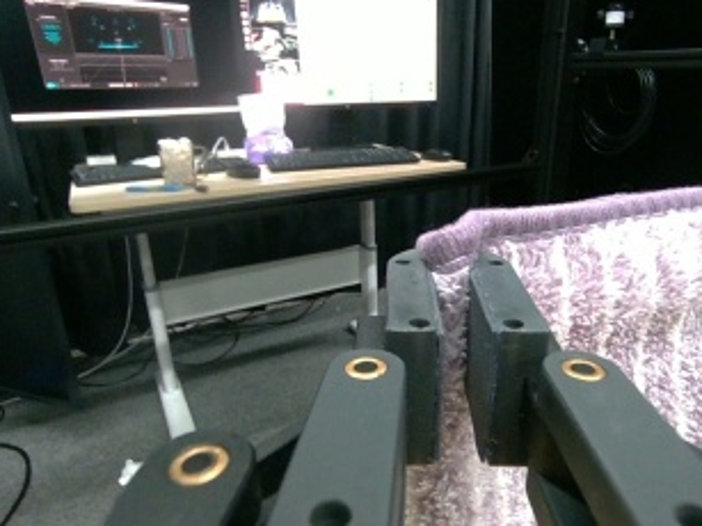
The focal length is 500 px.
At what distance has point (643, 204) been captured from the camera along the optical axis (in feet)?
0.475

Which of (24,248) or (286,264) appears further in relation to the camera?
(286,264)

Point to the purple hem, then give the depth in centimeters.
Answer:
(600, 211), 14.2 centimeters

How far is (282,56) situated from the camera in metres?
1.464

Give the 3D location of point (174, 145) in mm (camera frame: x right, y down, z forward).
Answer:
(-393, -265, 1157)

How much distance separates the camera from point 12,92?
4.152ft

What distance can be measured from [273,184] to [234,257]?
907mm

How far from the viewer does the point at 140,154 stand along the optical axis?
1.575 m

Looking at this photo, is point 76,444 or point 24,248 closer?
point 24,248

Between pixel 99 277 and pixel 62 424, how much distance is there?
50.6cm

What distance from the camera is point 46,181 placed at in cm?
174.1

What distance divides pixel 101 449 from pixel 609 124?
1682 millimetres

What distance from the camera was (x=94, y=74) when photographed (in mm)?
1348

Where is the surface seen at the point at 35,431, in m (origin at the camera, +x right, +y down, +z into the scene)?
(-0.929, 0.498, 1.550)

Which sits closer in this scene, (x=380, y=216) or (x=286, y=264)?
(x=286, y=264)

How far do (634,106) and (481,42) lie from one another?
1173mm

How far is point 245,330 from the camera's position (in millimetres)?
2077

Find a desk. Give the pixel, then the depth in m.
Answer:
(257, 181), 1.248 m

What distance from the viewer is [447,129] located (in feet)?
7.656
